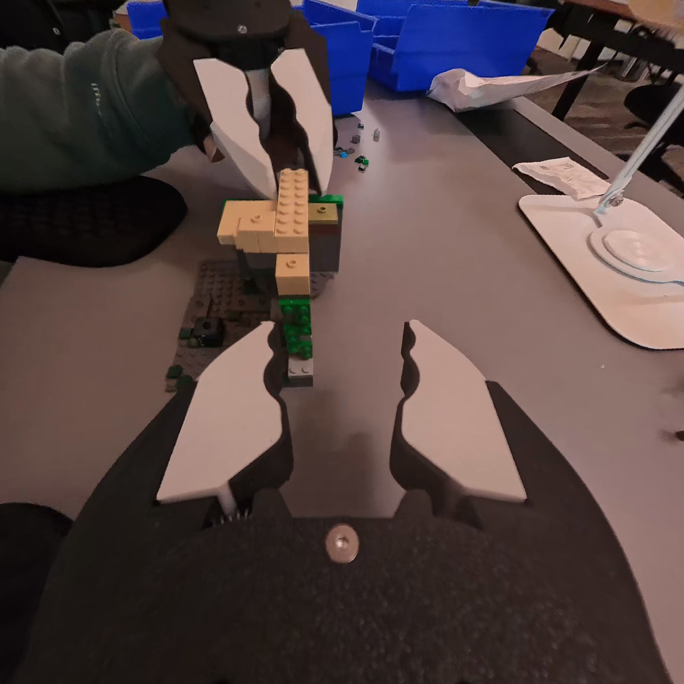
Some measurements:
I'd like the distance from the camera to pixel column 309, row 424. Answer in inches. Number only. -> 7.3
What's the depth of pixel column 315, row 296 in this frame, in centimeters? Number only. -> 24.6
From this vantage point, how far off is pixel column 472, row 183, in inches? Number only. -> 14.7
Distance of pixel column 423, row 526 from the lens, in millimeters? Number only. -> 52
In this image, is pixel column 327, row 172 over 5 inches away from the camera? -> Yes.
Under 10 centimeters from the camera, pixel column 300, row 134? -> No.
